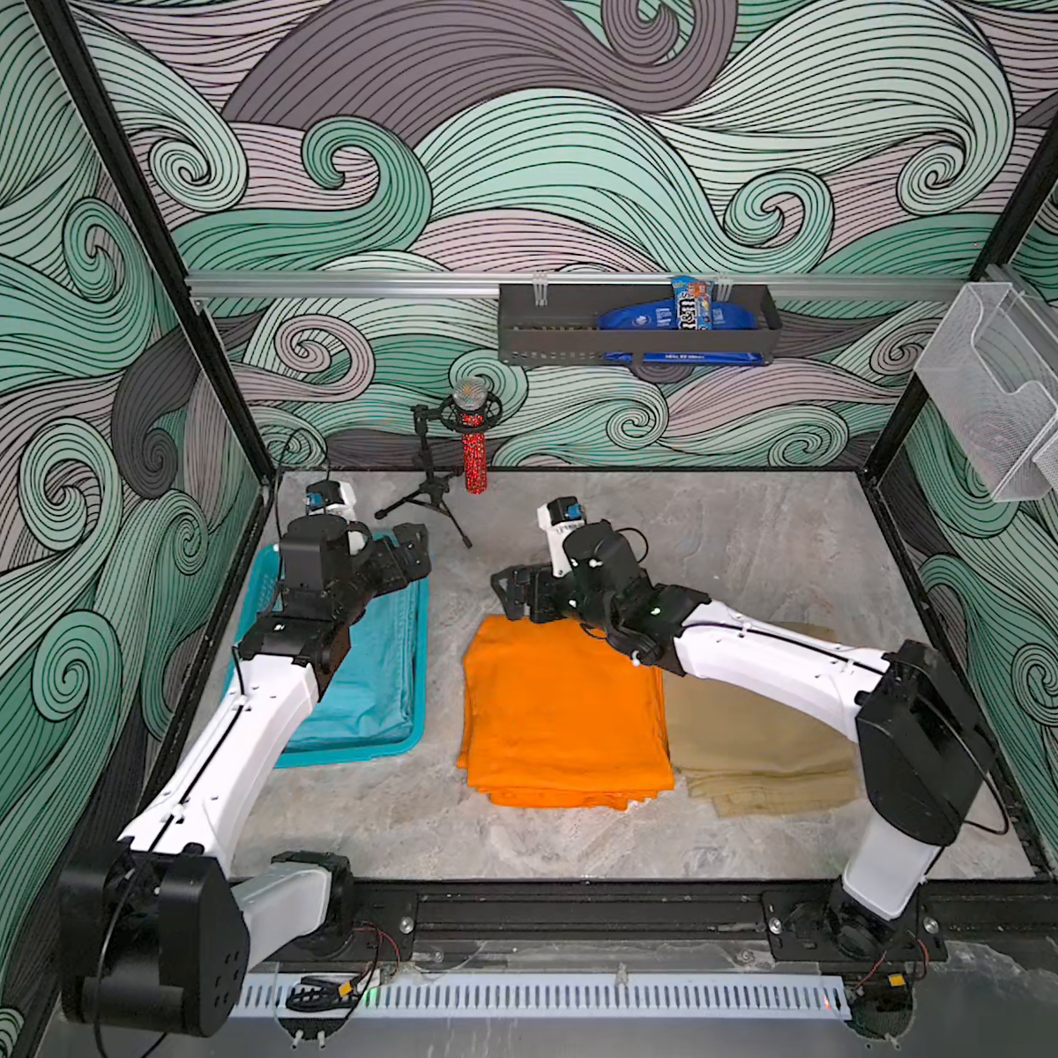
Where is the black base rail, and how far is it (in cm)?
(383, 923), 74.0 cm
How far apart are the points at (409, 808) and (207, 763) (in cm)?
43.2
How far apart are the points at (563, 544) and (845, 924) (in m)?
0.479
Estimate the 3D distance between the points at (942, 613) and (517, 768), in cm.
76.2
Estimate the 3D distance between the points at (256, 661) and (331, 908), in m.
0.292
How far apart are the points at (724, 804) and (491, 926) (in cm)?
32.3
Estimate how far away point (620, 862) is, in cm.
79.7
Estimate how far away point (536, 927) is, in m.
0.757
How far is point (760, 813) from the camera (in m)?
0.829
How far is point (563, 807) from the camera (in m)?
0.834
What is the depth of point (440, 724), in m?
0.916
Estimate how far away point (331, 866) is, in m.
0.653
